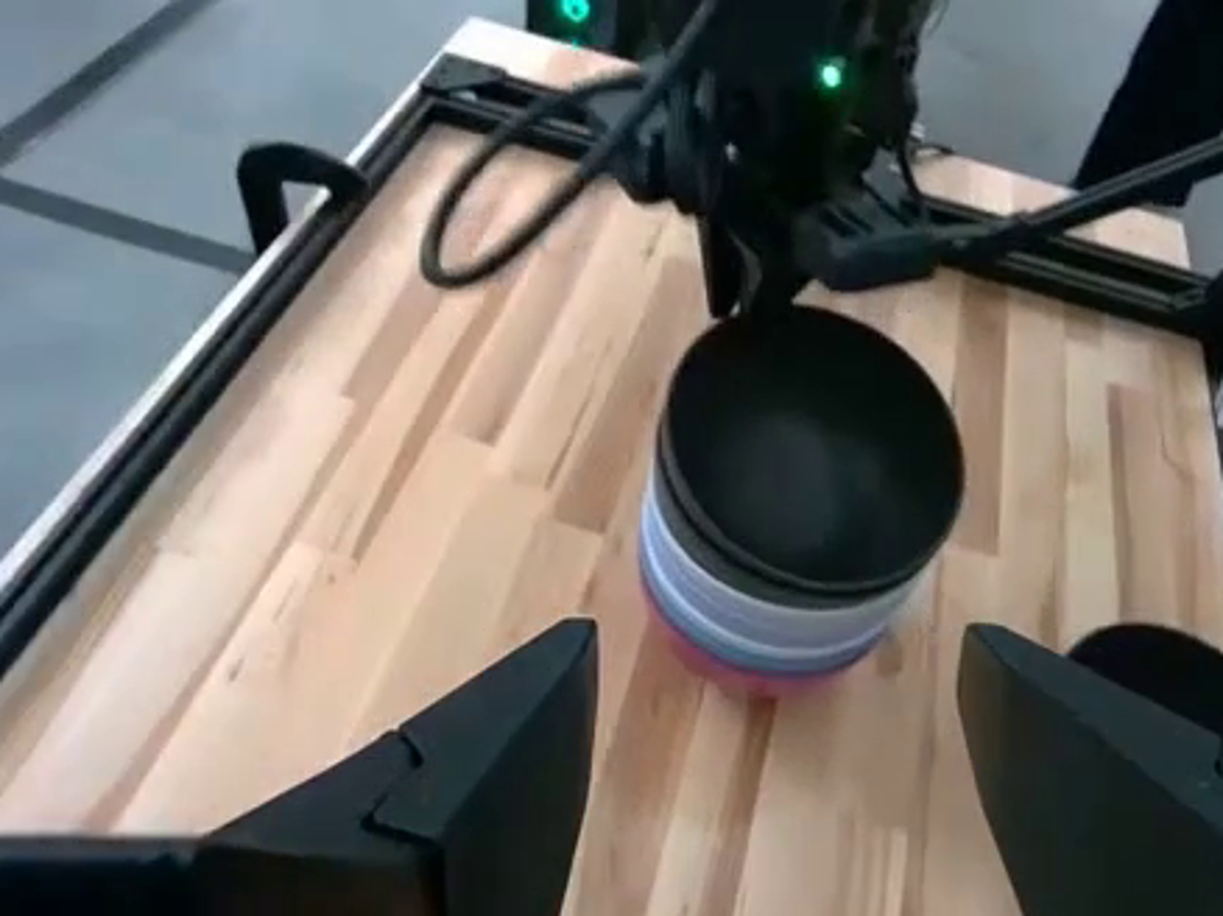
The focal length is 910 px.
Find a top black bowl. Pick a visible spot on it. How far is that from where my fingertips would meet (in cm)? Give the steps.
Where the fingertips would meet: pixel (796, 668), depth ≈ 11.0 cm
Top black bowl: pixel (808, 442), depth ≈ 42.1 cm
Forward = object depth - fingertip depth = 42.1 - 11.0 = 31.1 cm
Right of the fingertips ≈ 3.4 cm
Down from the fingertips ≈ -5.1 cm
Straight-line distance = √(forward² + right² + down²) = √(31.1² + 3.4² + (-5.1)²) = 31.7 cm
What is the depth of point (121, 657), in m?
0.493
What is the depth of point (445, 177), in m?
0.783
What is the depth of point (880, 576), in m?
0.395
